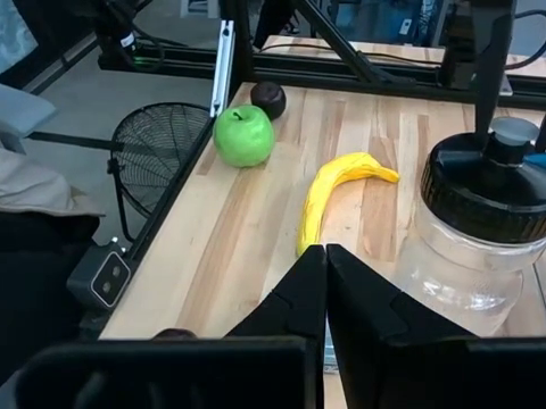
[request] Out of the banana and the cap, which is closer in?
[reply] The cap, it seems.
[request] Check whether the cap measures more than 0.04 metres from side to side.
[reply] yes
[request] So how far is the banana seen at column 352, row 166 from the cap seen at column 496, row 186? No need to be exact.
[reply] roughly 0.31 metres
